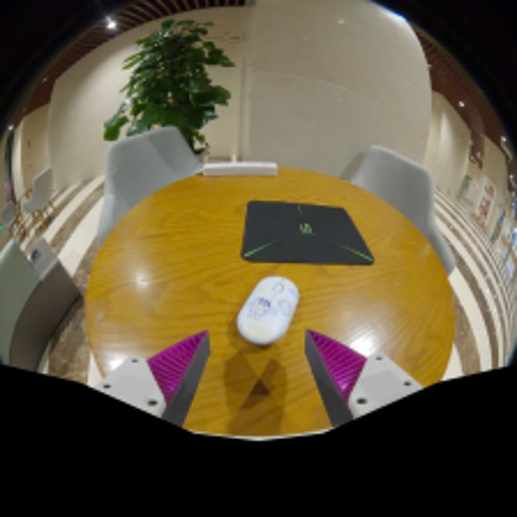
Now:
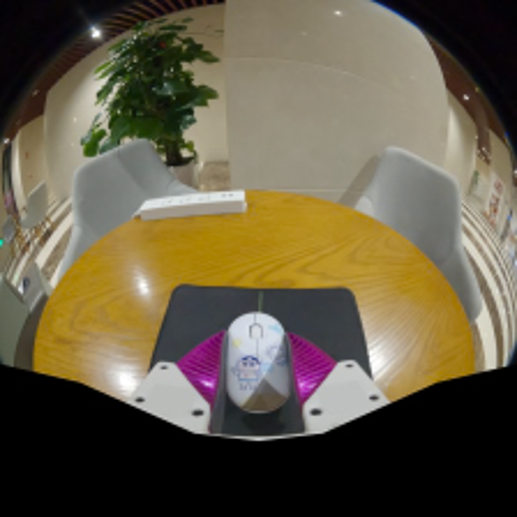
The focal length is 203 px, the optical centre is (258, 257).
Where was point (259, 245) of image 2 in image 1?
[291, 189]
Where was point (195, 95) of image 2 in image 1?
[216, 95]
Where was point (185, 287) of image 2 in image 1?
[255, 202]
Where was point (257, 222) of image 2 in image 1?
[286, 180]
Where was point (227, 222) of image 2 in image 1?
[267, 179]
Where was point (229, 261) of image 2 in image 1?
[276, 194]
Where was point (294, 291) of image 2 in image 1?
[315, 207]
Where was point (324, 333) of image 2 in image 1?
[334, 222]
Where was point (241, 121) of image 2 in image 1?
[261, 120]
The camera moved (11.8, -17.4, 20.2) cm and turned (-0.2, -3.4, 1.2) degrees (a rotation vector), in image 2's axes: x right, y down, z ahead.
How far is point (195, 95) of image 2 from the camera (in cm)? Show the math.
In image 1: (216, 95)
Lens distortion: too large to triangulate
Depth by eye: about 86.2 cm
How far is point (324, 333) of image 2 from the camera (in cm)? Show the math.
In image 1: (334, 222)
Lens distortion: too large to triangulate
Depth by eye: about 21.7 cm
